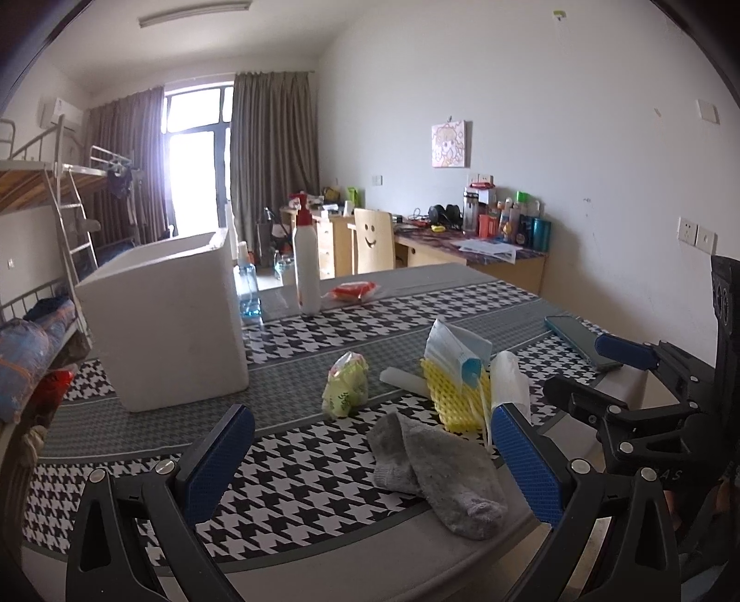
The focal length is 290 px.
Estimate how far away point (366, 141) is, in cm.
223.0
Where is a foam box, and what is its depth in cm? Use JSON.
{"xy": [166, 320], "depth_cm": 21.7}
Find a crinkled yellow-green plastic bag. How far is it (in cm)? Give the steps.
Pixel: (344, 386)
Opposite edges: (325, 385), (368, 385)
Span in pixels = 368 - 325 = 43 px
True span ≈ 4.0 cm
Depth = focal length * true span / span in pixels = 290 * 4.0 / 43 = 27.0 cm
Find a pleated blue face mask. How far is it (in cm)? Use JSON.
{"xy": [456, 348], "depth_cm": 25.6}
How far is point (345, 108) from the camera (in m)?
2.392
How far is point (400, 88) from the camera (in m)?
1.608
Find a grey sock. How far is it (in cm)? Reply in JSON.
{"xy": [439, 468], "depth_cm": 19.3}
